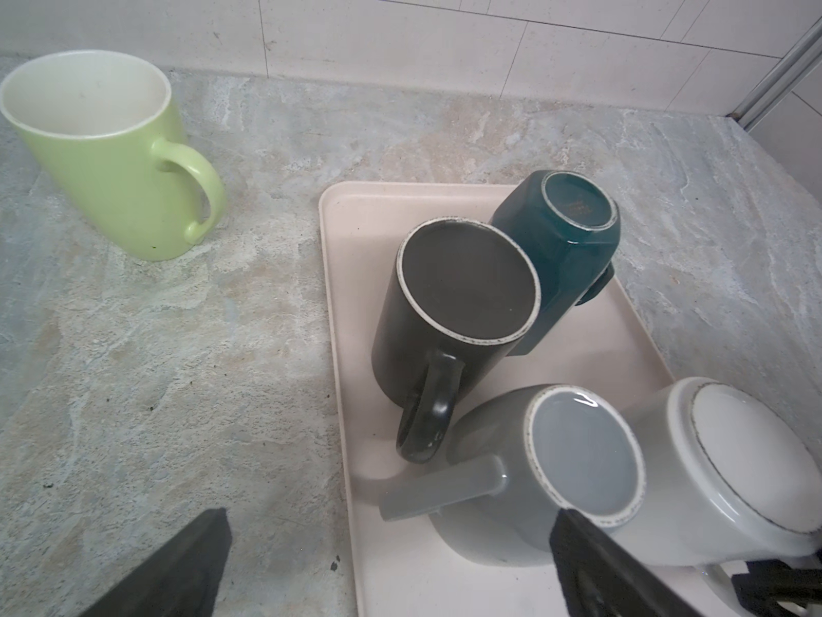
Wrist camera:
What's the forward offset of the white mug at pixel [745, 470] from the fingertips along the tool axis? Answer: 54 mm or so.
How far am I from the grey mug at pixel [585, 454], measured at the fingertips? Answer: The grey mug at pixel [585, 454] is 87 mm away.
How far must the arm move sideways so the gripper is aligned with the white mug at pixel [745, 470]? Answer: Probably 169 mm right.
